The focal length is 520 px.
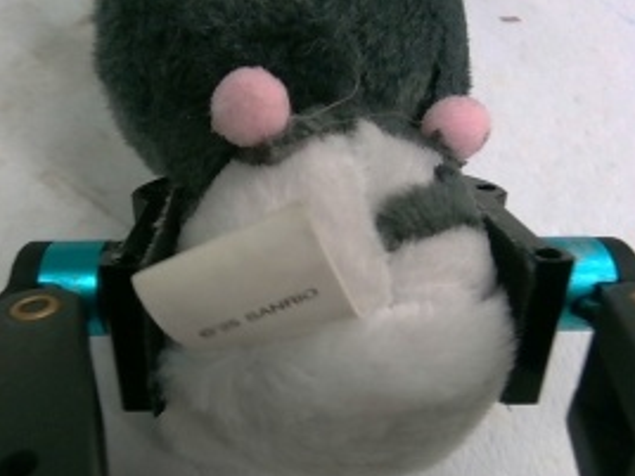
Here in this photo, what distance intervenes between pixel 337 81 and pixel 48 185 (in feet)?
0.22

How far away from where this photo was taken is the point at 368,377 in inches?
2.69

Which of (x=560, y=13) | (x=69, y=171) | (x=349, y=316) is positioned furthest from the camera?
(x=560, y=13)

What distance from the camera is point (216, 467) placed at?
0.10 m

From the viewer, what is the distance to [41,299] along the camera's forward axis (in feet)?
0.23

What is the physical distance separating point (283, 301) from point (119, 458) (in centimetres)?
5.2

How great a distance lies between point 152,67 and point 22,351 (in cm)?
4.5

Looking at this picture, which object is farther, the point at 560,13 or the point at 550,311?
the point at 560,13

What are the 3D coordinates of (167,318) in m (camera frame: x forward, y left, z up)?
(0.070, 0.021, -0.011)

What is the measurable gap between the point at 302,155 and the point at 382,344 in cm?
2.8

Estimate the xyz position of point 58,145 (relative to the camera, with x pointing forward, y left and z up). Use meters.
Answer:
(0.108, 0.057, 0.020)

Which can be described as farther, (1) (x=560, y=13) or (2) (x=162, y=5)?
(1) (x=560, y=13)

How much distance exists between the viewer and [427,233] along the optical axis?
7.6 centimetres

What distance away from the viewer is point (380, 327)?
7.0 centimetres

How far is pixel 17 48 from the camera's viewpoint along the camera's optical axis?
0.369 ft

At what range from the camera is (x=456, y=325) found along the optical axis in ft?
0.24

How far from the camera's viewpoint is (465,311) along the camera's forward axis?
2.95 inches

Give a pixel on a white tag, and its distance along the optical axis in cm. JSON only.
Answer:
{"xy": [249, 285], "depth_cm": 6.7}
